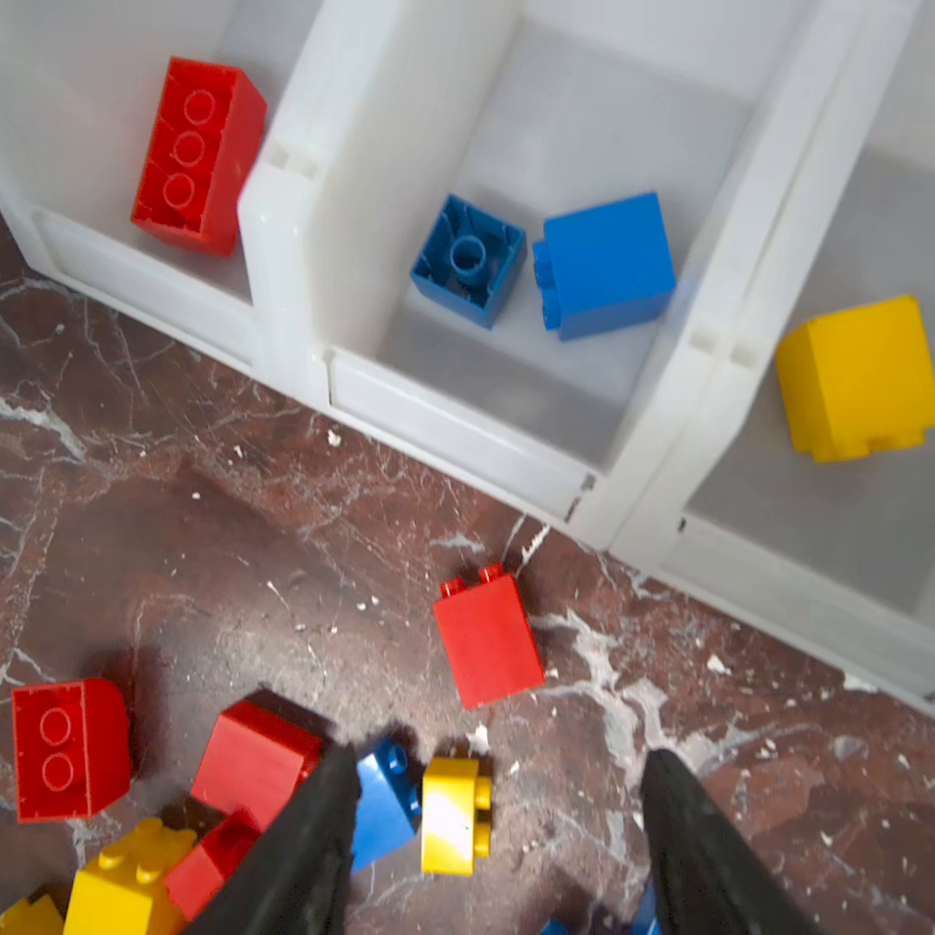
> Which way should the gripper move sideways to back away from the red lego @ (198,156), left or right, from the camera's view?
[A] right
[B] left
[A] right
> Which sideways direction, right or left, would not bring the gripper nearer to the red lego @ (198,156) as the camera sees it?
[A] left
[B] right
[B] right
